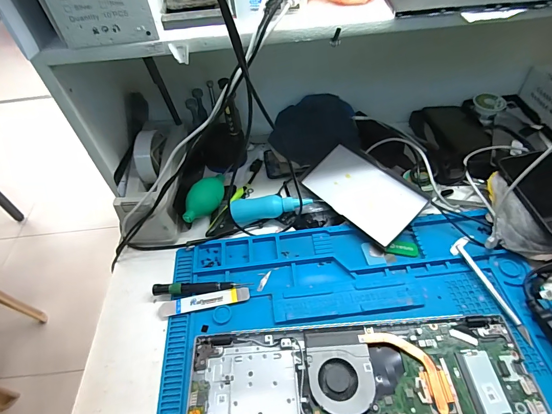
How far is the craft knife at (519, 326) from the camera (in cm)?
42.6
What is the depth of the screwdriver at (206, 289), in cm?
44.7
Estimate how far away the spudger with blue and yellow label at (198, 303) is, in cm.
43.8
